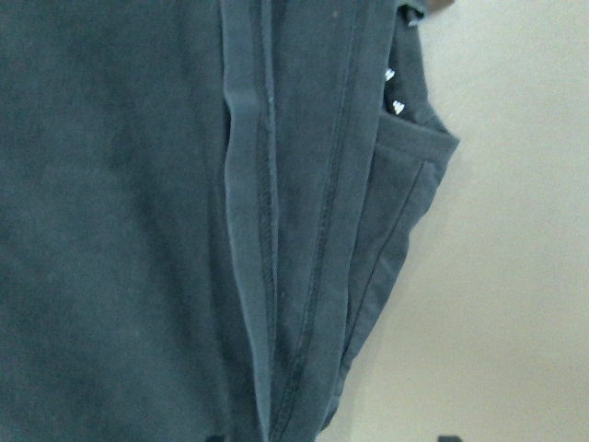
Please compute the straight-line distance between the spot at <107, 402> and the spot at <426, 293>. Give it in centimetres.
It's about 17.0 centimetres.

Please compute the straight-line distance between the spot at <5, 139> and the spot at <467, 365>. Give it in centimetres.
It's about 26.3 centimetres.

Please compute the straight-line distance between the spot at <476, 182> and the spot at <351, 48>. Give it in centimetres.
It's about 10.5 centimetres.

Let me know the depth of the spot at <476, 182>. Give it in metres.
Depth: 0.242 metres.

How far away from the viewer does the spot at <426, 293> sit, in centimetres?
23.4 centimetres from the camera.

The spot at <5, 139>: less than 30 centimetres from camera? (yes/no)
Yes

